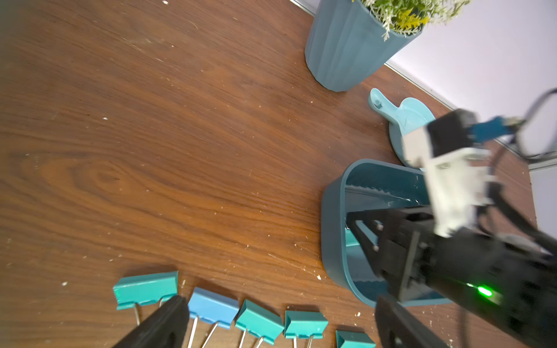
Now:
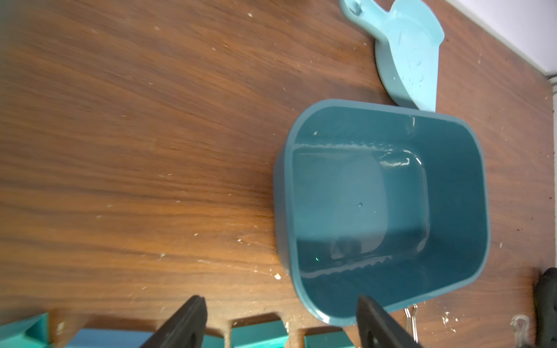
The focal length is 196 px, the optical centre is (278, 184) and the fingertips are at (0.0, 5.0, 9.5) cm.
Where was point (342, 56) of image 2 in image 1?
[366, 130]
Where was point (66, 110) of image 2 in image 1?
[208, 147]
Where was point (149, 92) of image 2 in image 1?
[251, 142]
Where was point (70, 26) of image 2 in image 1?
[216, 102]
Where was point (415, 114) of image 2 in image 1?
[418, 173]
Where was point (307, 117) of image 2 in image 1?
[352, 168]
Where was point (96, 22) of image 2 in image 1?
[229, 101]
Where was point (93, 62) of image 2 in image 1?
[225, 122]
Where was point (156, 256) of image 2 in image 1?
[244, 246]
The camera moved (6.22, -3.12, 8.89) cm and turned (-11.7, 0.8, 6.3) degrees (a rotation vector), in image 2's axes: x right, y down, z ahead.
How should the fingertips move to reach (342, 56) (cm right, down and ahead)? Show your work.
Match in image 1: (366, 130)
Lens distortion: small
With the camera's turn undone = (366, 130) rotated by (11.7, -0.8, -6.3) degrees = (361, 74)
Disparity in x = 361 - 342 = 19 px
Pixels from centre = 361 - 278 = 83 px
Depth = (focal length × move right - pixels from centre × move ahead) / disparity = (196 × 6.22 - 83 × 8.89) / 19 = (1219.12 - 737.87) / 19 = 481.25 / 19 = 25.3 cm
Right of the camera ≈ 8.3 cm
Down from the camera ≈ -15.5 cm
From the fingertips = (right, down, depth) - fingertips = (8.3, -15.5, 25.3) - (0.0, 5.0, 9.5) = (8.3, -20.5, 15.8) cm
Between the fingers? no
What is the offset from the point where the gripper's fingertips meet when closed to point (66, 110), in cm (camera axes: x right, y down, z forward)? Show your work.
Match in image 1: (208, 147)
Lens distortion: small
With the camera's turn undone = (208, 147) rotated by (11.7, -0.8, -6.3) degrees = (195, 112)
Disparity in x = 195 - 66 = 129 px
Pixels from centre = 195 - 278 = -83 px
Depth = (focal length × move right - pixels from centre × move ahead) / disparity = (196 × 6.22 - (-83) × 8.89) / 129 = (1219.12 - (-737.87)) / 129 = 1956.99 / 129 = 15.2 cm
Right of the camera ≈ -16.5 cm
Down from the camera ≈ -5.5 cm
From the fingertips = (right, down, depth) - fingertips = (-16.5, -5.5, 15.2) - (0.0, 5.0, 9.5) = (-16.5, -10.5, 5.7) cm
Between the fingers? no
